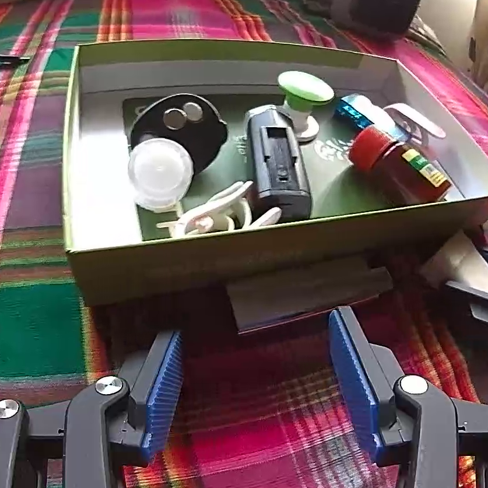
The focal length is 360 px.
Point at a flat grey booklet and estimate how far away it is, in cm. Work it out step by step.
Location: (305, 293)
Opposite edges: (304, 266), (316, 315)
Size in pixels = √((316 - 304)² + (315 - 266)²) = 50 px
True size ≈ 2.1 cm
Depth = focal length × true size / size in pixels = 360 × 2.1 / 50 = 15.1 cm
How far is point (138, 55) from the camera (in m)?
0.191
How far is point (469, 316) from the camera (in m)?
0.136
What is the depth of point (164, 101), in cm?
16.4
